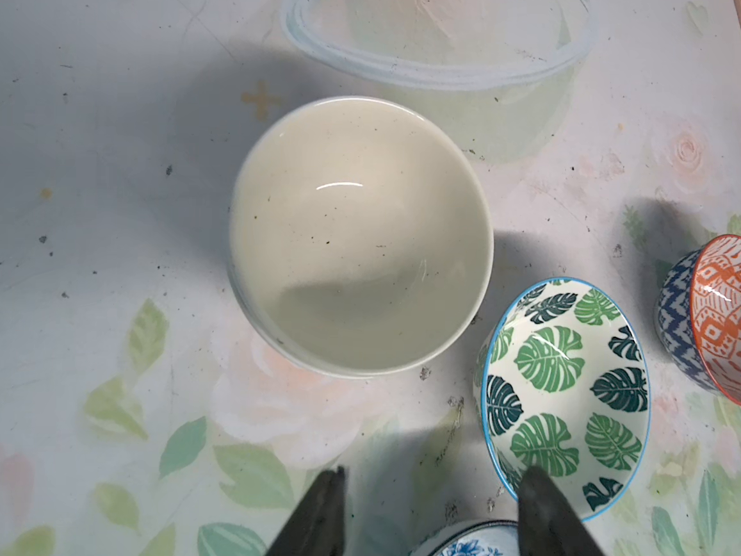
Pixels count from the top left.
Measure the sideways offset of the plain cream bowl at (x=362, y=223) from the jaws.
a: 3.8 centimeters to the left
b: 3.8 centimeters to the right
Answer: a
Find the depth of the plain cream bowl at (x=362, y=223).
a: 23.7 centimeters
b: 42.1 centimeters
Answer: a
